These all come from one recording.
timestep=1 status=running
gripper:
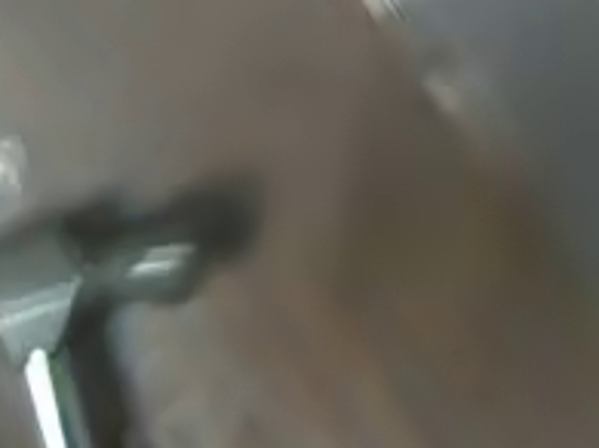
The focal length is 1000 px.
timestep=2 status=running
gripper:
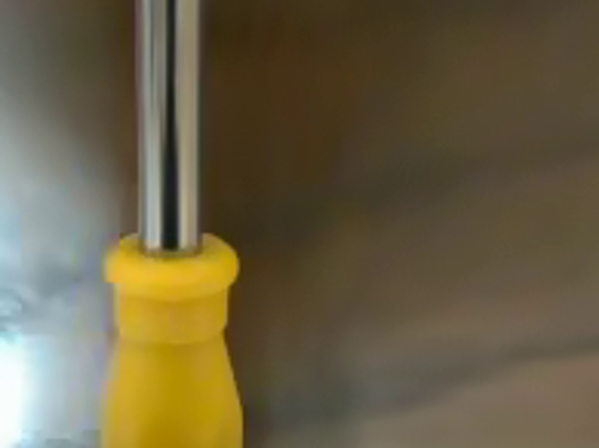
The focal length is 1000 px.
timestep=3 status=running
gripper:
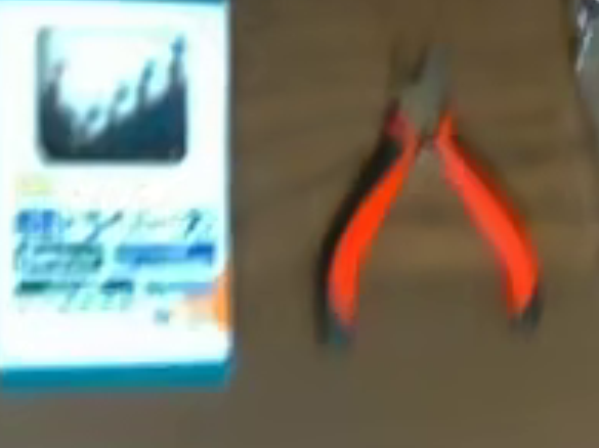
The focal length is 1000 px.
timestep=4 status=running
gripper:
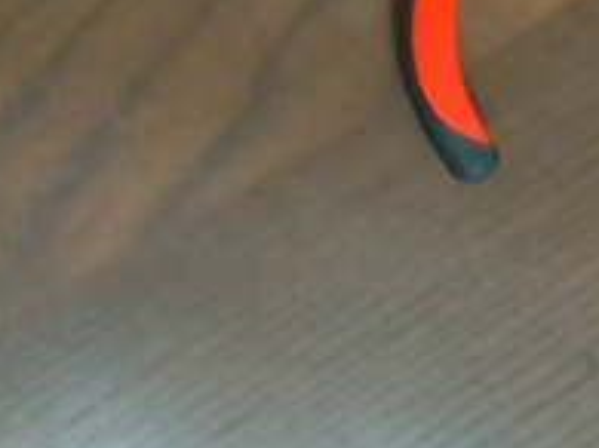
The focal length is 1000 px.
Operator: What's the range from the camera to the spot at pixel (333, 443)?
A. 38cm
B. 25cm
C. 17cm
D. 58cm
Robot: B. 25cm
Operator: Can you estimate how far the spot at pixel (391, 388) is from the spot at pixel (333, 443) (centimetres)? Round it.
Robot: 2cm
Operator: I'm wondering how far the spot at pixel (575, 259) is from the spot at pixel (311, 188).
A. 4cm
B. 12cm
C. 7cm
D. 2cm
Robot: C. 7cm
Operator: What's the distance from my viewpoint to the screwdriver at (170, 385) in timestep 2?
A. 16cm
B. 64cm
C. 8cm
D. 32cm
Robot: C. 8cm
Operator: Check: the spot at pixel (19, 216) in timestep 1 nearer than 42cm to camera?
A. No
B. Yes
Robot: B. Yes
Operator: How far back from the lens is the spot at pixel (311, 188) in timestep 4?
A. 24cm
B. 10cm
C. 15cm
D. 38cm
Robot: A. 24cm
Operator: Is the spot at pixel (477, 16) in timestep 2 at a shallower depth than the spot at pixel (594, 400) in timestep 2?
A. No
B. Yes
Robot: B. Yes
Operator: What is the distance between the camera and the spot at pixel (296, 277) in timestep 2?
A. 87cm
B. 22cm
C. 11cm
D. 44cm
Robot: C. 11cm
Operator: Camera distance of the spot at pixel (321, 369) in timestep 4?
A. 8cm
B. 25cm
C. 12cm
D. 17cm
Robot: B. 25cm
